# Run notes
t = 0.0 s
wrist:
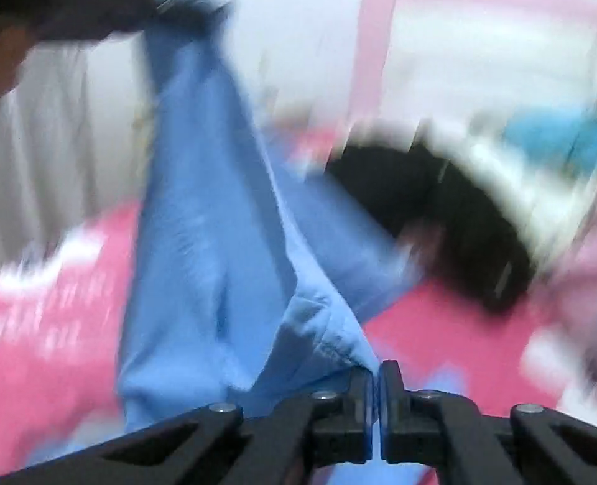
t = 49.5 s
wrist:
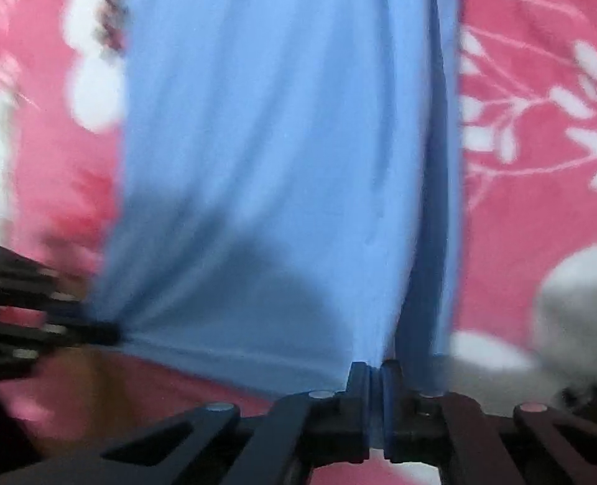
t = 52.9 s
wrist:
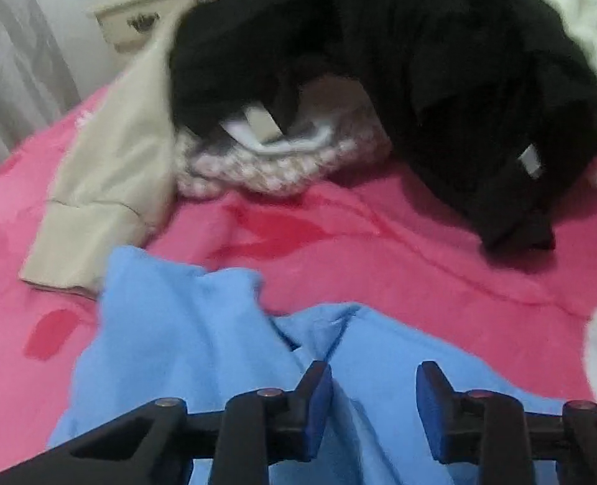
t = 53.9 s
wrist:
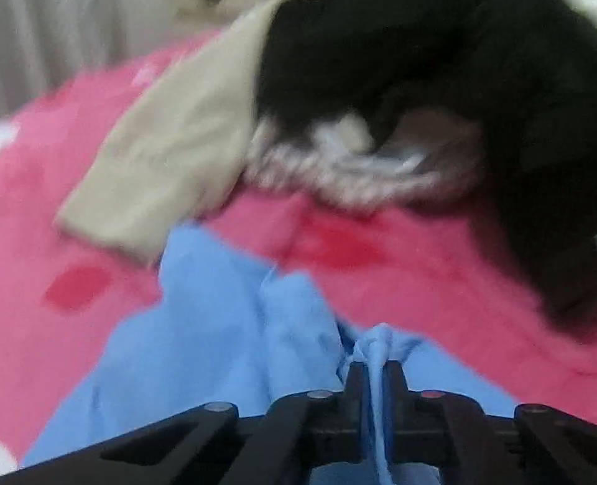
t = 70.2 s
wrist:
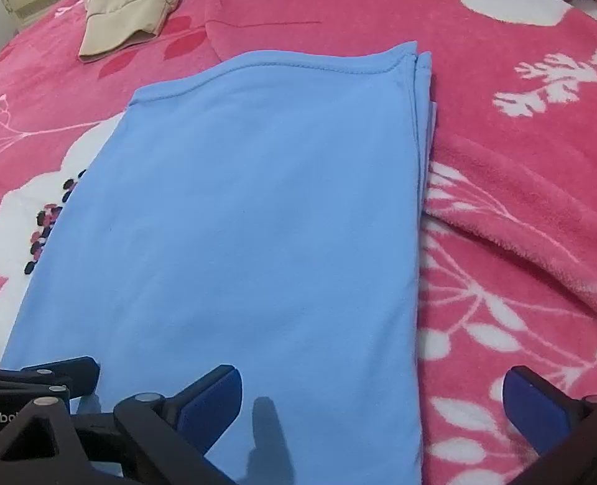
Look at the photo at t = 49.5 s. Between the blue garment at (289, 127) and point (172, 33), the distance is eleven centimetres.
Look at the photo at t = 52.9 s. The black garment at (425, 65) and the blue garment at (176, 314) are sixteen centimetres apart.
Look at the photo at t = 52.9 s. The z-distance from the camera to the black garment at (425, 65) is nineteen centimetres.
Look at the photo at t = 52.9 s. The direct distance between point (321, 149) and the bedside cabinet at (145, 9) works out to one hundred twelve centimetres.
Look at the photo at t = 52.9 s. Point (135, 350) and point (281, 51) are eighteen centimetres apart.
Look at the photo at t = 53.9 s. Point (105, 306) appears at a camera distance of twenty-six centimetres.
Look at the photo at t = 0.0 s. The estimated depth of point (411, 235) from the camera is fifty-six centimetres.
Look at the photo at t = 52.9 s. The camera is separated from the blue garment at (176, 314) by twenty centimetres.
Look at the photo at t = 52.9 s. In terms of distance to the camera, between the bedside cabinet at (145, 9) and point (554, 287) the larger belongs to the bedside cabinet at (145, 9).
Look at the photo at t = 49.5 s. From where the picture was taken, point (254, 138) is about twenty-two centimetres away.
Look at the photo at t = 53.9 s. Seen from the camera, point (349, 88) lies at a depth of twenty-eight centimetres.
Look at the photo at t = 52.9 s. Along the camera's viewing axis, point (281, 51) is twenty-five centimetres out.
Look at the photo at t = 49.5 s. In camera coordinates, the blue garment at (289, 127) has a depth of twenty-one centimetres.
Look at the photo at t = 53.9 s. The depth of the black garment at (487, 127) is twenty-one centimetres.
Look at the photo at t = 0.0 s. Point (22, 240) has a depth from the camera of one hundred forty-three centimetres.
